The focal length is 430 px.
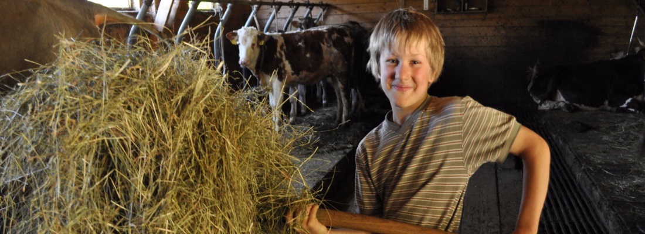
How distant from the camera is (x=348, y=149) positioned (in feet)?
14.3

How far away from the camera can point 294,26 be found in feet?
22.3

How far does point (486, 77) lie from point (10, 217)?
6.71 meters

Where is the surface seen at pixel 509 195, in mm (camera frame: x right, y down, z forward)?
(1504, 628, 3459)

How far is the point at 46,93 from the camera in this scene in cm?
86

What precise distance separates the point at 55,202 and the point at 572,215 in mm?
3146

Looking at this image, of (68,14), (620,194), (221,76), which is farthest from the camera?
(620,194)

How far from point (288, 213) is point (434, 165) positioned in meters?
0.45

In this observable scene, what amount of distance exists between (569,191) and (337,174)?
1.90m

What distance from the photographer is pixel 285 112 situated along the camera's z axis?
6359 millimetres

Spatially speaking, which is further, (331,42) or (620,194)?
(331,42)

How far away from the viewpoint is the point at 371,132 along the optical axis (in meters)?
1.48

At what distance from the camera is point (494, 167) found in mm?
4168

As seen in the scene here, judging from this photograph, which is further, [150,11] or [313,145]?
[150,11]

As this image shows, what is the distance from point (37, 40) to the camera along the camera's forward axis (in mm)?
1445

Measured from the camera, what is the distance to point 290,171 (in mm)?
1300

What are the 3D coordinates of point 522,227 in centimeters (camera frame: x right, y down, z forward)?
(58, 32, 125)

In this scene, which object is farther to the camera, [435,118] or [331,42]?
[331,42]

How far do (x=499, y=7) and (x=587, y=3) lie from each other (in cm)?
114

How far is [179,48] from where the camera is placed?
1.02 meters

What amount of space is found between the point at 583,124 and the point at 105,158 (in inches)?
197

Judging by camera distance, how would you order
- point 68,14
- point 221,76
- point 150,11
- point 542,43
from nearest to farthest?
point 221,76
point 68,14
point 150,11
point 542,43

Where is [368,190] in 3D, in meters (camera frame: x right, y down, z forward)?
(0.15, 0.24, 1.40)
